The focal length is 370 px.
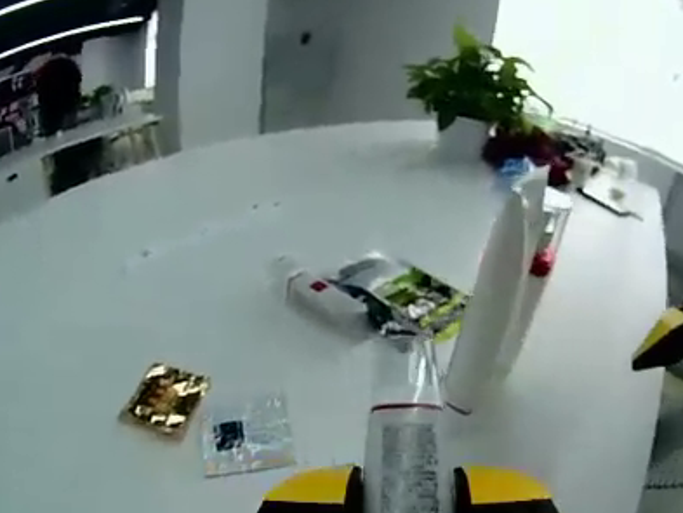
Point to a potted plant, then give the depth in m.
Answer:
[473, 91], 0.806 m

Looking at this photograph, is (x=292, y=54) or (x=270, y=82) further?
(x=270, y=82)

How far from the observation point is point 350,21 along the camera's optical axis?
253.0 cm

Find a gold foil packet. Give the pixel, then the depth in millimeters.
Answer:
(164, 399), 251 millimeters

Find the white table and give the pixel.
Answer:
(65, 404)

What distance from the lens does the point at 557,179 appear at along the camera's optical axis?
0.831 meters

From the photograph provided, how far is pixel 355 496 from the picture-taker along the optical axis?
0.091m

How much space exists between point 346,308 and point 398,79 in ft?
8.452

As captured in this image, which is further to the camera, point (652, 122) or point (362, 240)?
point (652, 122)

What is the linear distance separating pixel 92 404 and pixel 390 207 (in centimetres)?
50.3

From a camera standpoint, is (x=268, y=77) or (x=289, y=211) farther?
(x=268, y=77)

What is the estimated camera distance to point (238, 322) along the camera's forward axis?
0.339 meters

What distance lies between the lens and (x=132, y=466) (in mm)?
198

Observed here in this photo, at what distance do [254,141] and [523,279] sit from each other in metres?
1.019

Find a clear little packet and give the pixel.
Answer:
[247, 435]

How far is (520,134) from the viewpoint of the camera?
2.937ft

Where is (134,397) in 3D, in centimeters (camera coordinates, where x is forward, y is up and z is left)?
(25.1, -10.5, 17.4)

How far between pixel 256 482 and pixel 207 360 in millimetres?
123

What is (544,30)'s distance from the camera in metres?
1.695

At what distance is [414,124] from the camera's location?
1517 mm

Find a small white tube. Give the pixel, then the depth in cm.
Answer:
(322, 296), 33.4 cm

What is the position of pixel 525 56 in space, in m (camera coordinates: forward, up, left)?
(1.846, 1.298, -1.065)
